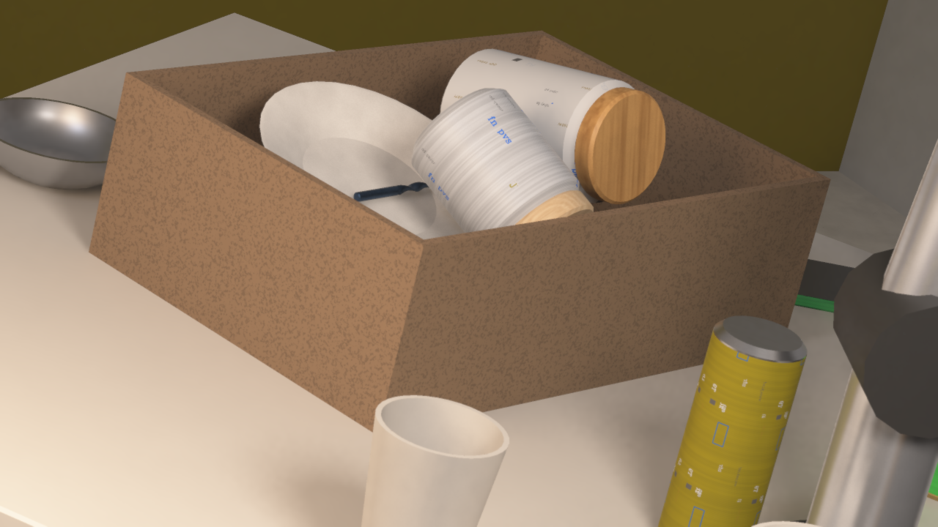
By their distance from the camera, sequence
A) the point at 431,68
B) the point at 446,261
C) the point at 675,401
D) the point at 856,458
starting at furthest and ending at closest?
the point at 431,68 → the point at 675,401 → the point at 446,261 → the point at 856,458

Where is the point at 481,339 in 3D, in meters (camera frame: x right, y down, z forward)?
(0.007, 0.044, 2.029)

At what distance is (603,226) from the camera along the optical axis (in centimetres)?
207.0

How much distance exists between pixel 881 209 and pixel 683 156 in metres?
3.234

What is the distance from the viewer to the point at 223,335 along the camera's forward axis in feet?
6.804

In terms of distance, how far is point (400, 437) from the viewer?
175.8cm

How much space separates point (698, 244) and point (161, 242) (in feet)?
1.085

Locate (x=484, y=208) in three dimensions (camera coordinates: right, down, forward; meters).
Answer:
(0.009, -0.033, 2.054)

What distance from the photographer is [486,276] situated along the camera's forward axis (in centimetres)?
200.7

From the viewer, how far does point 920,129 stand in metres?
5.458

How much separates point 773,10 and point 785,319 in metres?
3.183

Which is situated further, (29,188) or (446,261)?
(29,188)

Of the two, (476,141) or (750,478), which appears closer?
(750,478)

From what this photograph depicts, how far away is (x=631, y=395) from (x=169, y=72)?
345 millimetres

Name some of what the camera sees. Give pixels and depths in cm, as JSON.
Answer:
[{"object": "jar", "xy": [577, 119], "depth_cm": 212.4}]

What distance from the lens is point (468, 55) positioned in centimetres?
232.5

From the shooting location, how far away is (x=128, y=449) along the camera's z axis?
6.243ft

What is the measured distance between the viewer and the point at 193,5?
484.3cm
